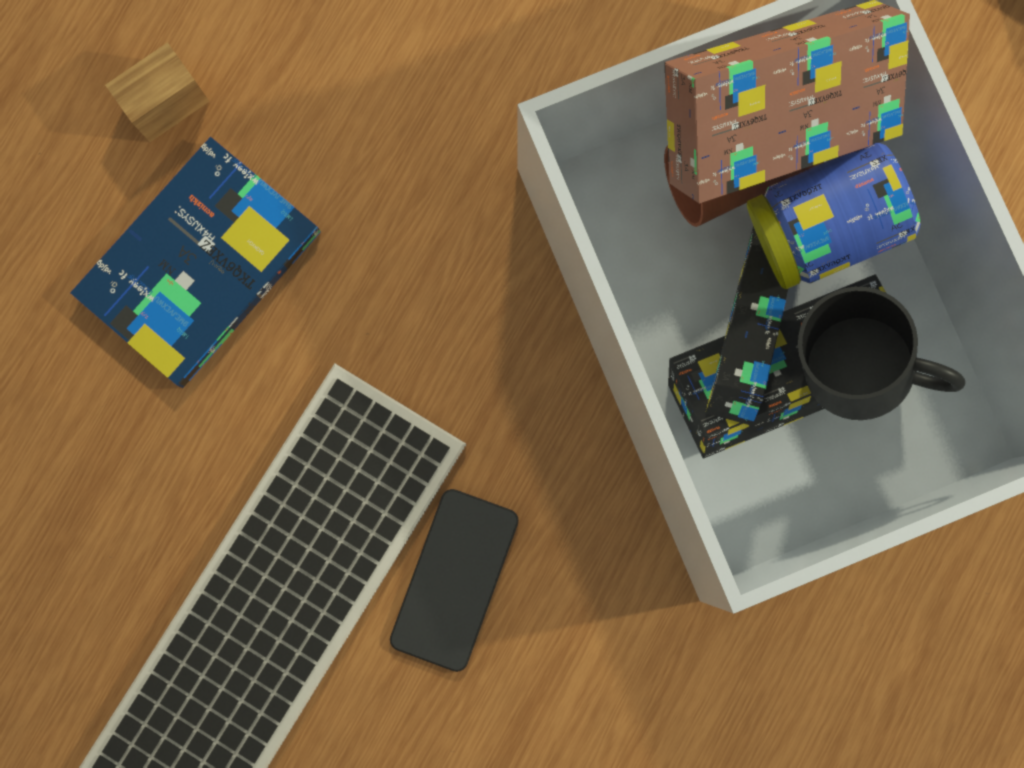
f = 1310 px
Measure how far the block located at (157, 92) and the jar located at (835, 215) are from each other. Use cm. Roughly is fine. Just about 56cm.
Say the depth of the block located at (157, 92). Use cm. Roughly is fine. About 109cm from the camera.
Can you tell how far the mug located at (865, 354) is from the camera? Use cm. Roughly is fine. 101cm.
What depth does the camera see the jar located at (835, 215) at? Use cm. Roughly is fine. Its depth is about 96cm.
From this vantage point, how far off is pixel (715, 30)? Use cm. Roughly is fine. Approximately 97cm.
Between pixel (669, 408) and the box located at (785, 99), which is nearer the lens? The box located at (785, 99).
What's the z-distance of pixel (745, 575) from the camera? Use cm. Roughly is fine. 104cm, roughly.
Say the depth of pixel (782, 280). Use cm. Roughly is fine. Estimated at 99cm.
